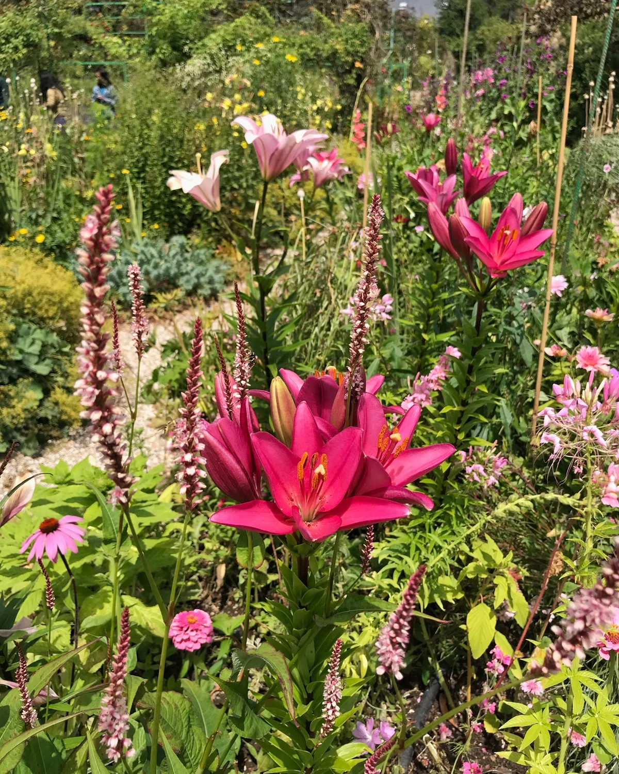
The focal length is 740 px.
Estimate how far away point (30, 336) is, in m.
1.74
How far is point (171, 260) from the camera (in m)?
2.36
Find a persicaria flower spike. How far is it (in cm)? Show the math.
Location: (98, 340)
Edge pixels: (96, 194), (114, 501)
Size in the image = √((114 - 96)² + (501 - 194)²) = 308 px
Actual size ≈ 16.7 cm
Depth = focal length · actual size / size in the image = 740 · 16.7 / 308 = 40.1 cm
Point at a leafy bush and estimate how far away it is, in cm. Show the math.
Location: (169, 269)
Edge pixels: (114, 265), (225, 270)
Size in the image = √((225 - 114)² + (270 - 265)²) = 111 px
Actual size ≈ 35.6 cm
Depth = focal length · actual size / size in the image = 740 · 35.6 / 111 = 237.3 cm
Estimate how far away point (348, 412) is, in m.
0.52
